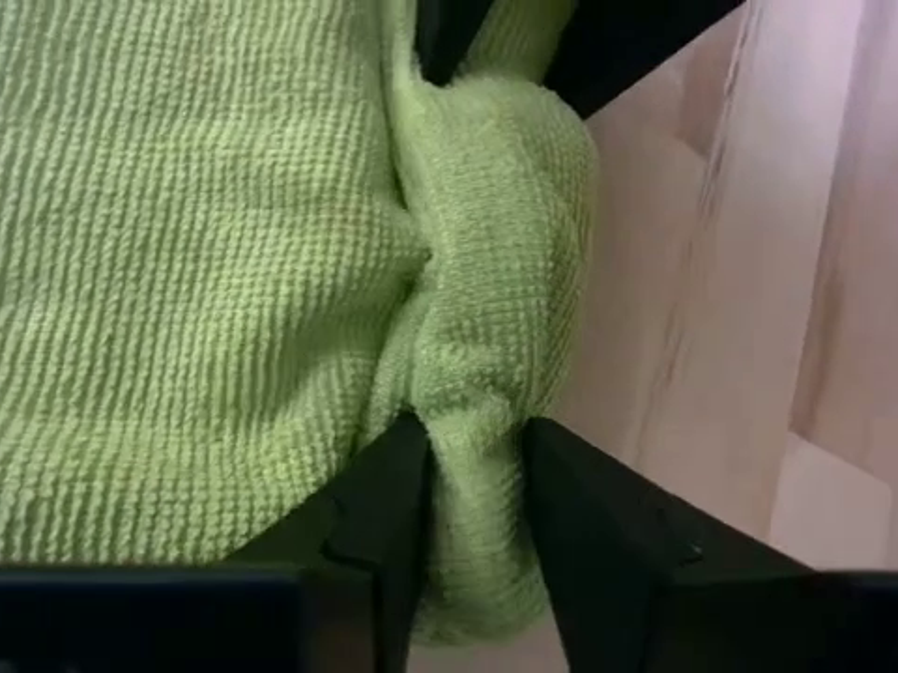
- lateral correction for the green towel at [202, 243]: left
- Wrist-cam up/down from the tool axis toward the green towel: up
